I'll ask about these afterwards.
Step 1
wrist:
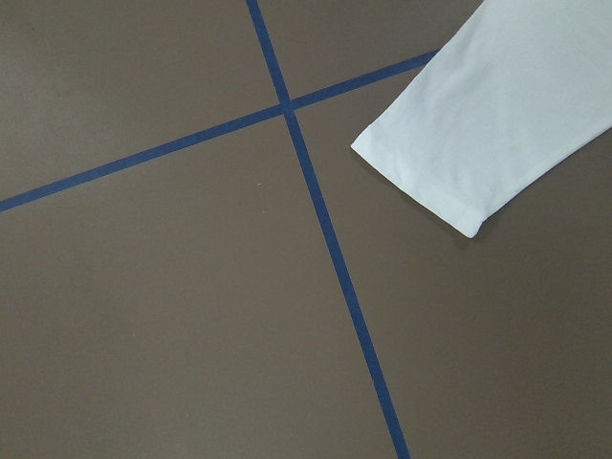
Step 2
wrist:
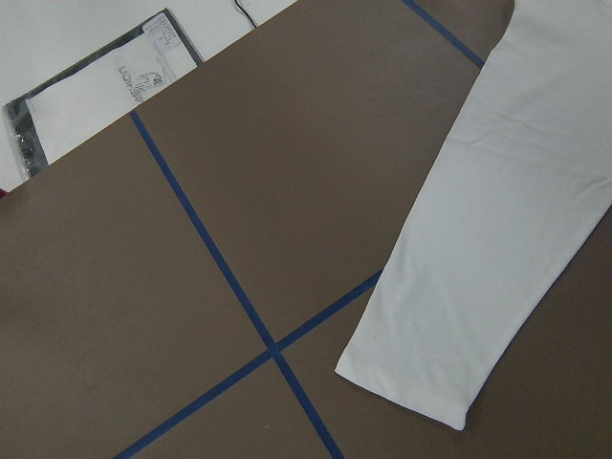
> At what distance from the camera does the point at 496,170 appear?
around 49.9cm
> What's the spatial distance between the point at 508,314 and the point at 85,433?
around 46.5cm
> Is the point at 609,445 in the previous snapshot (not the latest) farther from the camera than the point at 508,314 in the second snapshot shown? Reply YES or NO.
NO
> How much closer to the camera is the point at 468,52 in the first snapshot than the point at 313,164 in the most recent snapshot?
15.0cm
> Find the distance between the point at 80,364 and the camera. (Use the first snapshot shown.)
around 39.6cm
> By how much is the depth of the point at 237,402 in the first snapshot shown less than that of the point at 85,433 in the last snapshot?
9.9cm
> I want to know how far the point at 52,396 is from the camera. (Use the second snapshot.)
around 50.4cm
